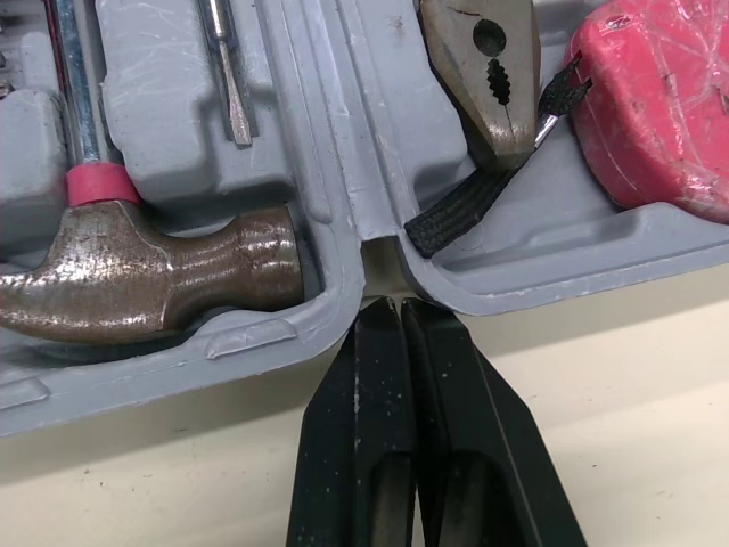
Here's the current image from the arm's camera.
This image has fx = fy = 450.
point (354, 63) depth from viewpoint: 92 mm.
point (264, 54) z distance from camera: 91 mm.
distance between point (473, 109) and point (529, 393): 63 mm.
